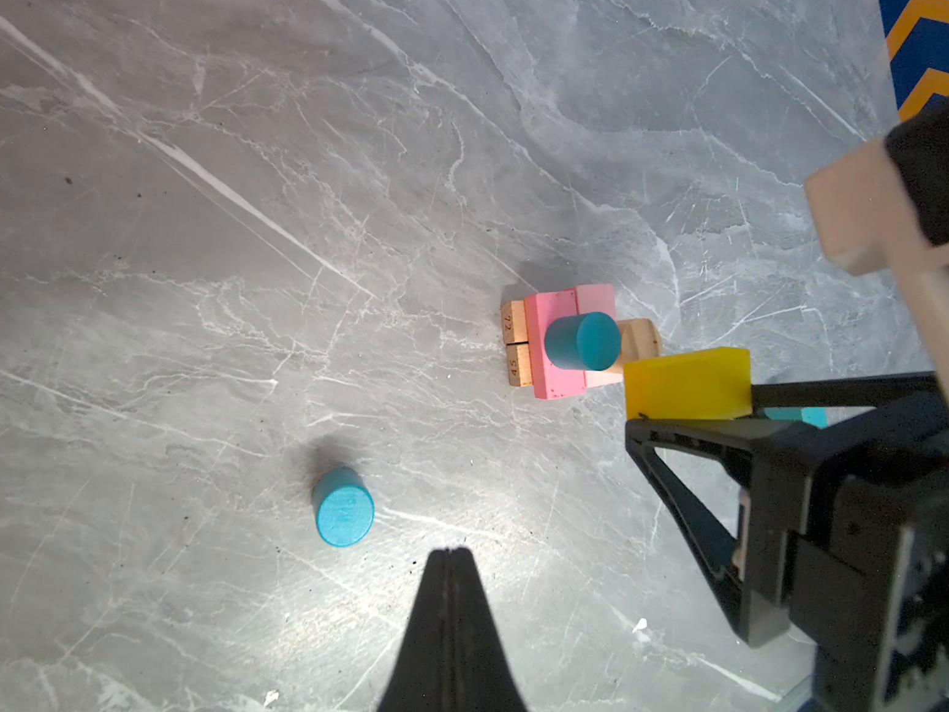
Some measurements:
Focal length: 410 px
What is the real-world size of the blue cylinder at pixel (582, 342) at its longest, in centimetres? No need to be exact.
Roughly 4cm.
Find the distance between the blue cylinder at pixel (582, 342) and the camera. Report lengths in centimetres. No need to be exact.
Roughly 22cm.
